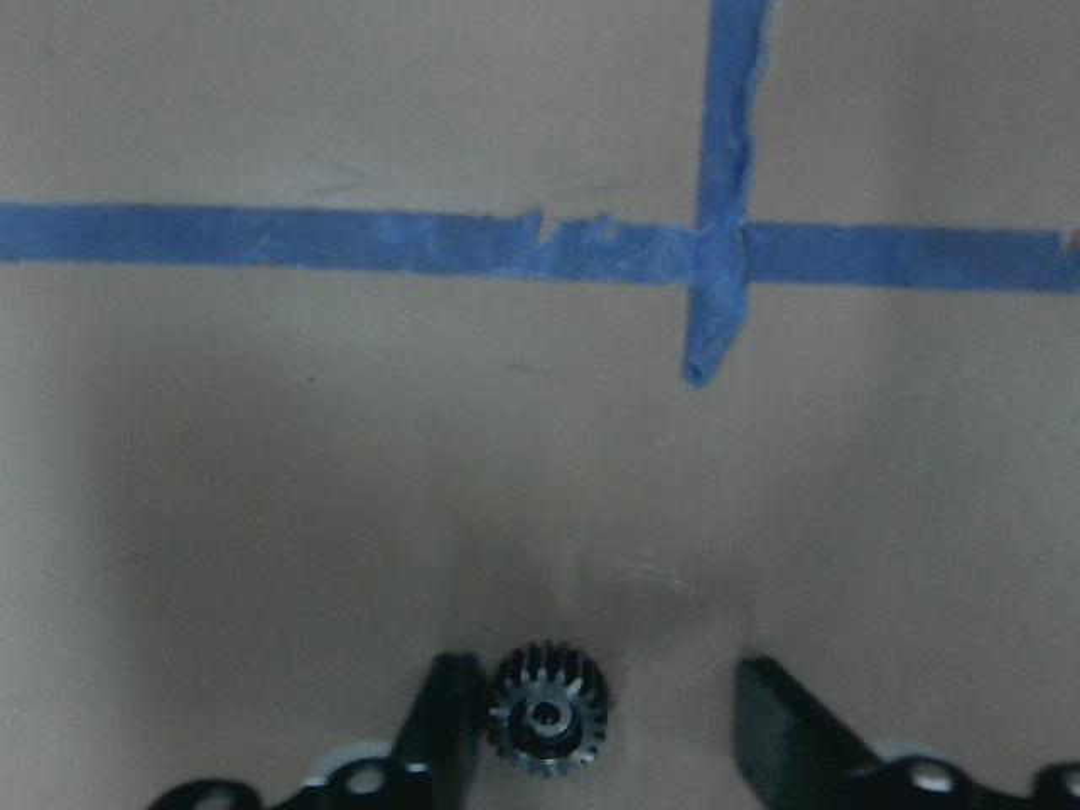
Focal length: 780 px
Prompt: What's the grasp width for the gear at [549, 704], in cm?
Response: 2.1 cm

